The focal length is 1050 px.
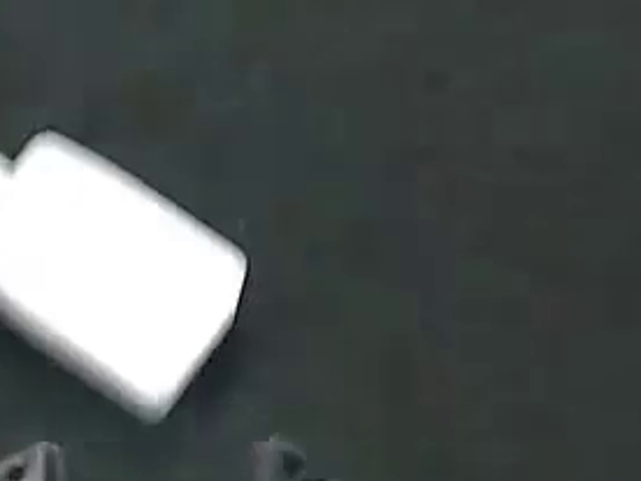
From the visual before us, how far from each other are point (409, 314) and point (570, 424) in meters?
0.04

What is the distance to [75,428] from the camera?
201 mm

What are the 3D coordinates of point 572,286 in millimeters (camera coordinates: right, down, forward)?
(53, 10, 240)

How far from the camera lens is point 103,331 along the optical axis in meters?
0.19

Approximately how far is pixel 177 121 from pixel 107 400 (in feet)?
0.20

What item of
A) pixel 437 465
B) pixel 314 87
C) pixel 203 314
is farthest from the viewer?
pixel 314 87

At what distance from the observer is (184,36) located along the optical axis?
0.23 m

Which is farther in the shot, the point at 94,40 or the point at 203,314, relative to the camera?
the point at 94,40

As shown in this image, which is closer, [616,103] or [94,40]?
[94,40]

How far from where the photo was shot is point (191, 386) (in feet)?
0.69

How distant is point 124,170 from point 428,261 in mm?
68

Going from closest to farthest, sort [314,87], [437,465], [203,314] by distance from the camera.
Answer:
[203,314] < [437,465] < [314,87]

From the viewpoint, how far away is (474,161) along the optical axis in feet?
0.80

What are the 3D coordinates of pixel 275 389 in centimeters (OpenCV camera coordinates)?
(-0.9, 3.0, 21.4)

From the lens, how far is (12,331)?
0.20 meters

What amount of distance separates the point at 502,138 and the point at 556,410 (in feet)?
0.20

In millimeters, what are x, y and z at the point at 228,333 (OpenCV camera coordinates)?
(-18, 19, 215)

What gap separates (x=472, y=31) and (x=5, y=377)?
13.2 cm

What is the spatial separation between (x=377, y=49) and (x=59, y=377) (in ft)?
0.34

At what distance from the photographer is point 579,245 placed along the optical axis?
0.798 feet

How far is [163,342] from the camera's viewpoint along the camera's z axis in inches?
7.49

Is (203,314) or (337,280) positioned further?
(337,280)

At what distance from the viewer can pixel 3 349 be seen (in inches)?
7.95
